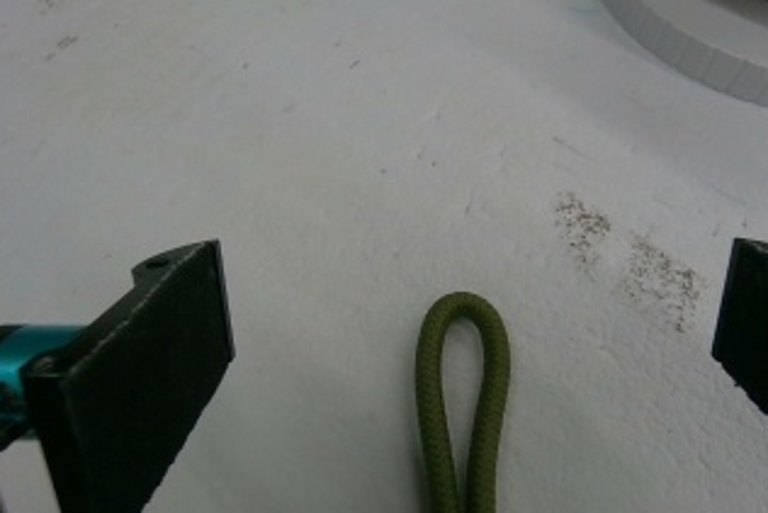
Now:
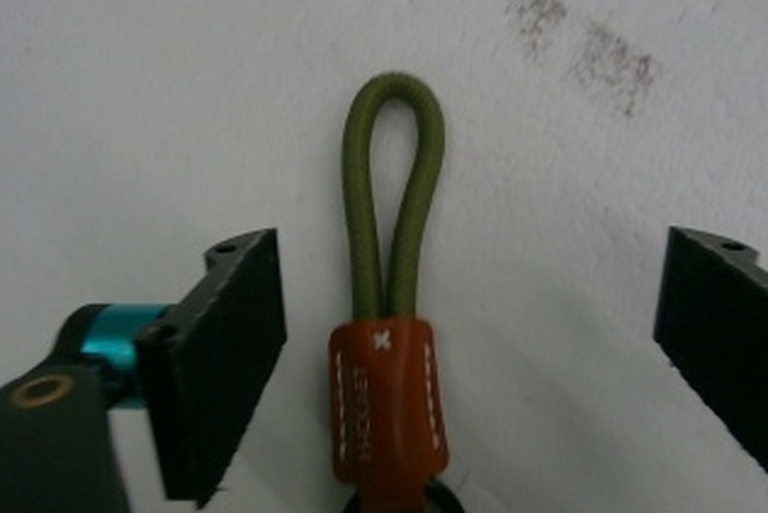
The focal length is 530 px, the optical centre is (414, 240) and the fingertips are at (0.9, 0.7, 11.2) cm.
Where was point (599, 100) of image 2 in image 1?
[649, 315]
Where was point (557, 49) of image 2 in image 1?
[606, 263]
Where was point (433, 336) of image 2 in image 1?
out of view
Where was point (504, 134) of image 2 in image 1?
[564, 350]
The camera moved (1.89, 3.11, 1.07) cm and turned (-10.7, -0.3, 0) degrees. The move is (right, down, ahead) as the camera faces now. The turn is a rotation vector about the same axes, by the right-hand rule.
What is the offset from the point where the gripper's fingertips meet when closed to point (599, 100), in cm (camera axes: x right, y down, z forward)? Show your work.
Same point in image 1: (649, 315)
Lens distortion: small
Without the rotation = (649, 315) rotated by (10.7, 0.3, 0) degrees = (650, 216)
Shift in y = 216 - 100 = 116 px
Pixels from centre = 216 - 240 = -24 px
Depth = (focal length * move down - pixels from centre * move ahead) / shift = (530 * 3.11 - (-24) * 1.07) / 116 = (1648.3 - (-25.68)) / 116 = 1673.98 / 116 = 14.4 cm
Right of the camera = (x - centre x) * depth / focal length = (599 - 414) * 14.4 / 530 = 5.0 cm
Down from the camera = (y - centre y) * depth / focal length = (100 - 240) * 14.4 / 530 = -3.8 cm
From the fingertips = (right, down, depth) - fingertips = (5.0, -3.8, 14.4) - (0.9, 0.7, 11.2) = (4.1, -4.5, 3.2) cm
Is that point where the fingertips would close? no
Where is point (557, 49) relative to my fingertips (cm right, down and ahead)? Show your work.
Same point in image 1: (606, 263)
Lens distortion: small
Without the rotation = (606, 263) rotated by (10.7, 0.3, 0) degrees = (611, 163)
Shift in y = 163 - 49 = 114 px
Pixels from centre = 163 - 240 = -77 px
Depth = (focal length * move down - pixels from centre * move ahead) / shift = (530 * 3.11 - (-77) * 1.07) / 114 = (1648.3 - (-82.39)) / 114 = 1730.69 / 114 = 15.2 cm
Right of the camera = (x - centre x) * depth / focal length = (557 - 414) * 15.2 / 530 = 4.1 cm
Down from the camera = (y - centre y) * depth / focal length = (49 - 240) * 15.2 / 530 = -5.5 cm
From the fingertips = (right, down, depth) - fingertips = (4.1, -5.5, 15.2) - (0.9, 0.7, 11.2) = (3.2, -6.2, 4.0) cm
Is that point where the fingertips would close? no
